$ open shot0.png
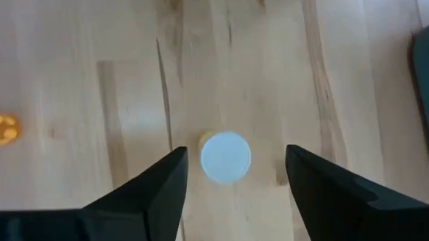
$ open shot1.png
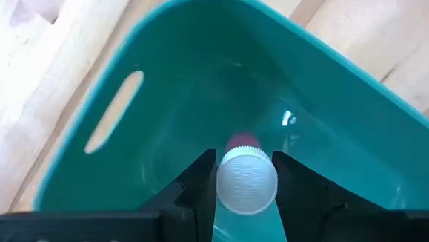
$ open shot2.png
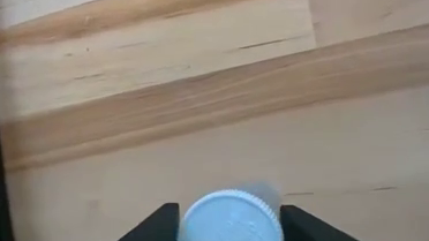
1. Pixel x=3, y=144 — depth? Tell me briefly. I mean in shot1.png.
Its depth is about 19.5 centimeters.
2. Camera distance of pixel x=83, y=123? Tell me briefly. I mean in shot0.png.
The camera is 16.6 centimeters from pixel x=83, y=123.
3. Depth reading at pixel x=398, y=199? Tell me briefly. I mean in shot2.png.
Estimated at 13.9 centimeters.
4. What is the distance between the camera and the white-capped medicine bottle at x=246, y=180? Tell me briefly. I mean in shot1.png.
The camera is 9.9 centimeters from the white-capped medicine bottle at x=246, y=180.
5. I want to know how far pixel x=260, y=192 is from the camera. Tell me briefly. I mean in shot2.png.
14.9 centimeters from the camera.
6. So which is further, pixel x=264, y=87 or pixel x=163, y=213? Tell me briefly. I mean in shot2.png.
Farther: pixel x=264, y=87
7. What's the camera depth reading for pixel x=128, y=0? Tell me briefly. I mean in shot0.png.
17.1 centimeters or so.
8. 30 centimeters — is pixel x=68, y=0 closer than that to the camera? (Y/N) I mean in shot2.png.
Y.
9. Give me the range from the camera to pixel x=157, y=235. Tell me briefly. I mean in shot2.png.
I'd estimate 8.0 centimeters.
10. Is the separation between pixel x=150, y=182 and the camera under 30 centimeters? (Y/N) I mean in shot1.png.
Y.
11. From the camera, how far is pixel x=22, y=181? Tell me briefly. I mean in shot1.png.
19.9 centimeters or so.
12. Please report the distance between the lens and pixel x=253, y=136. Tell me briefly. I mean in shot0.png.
Roughly 18.1 centimeters.
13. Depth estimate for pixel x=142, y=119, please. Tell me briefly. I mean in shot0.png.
Depth: 17.1 centimeters.
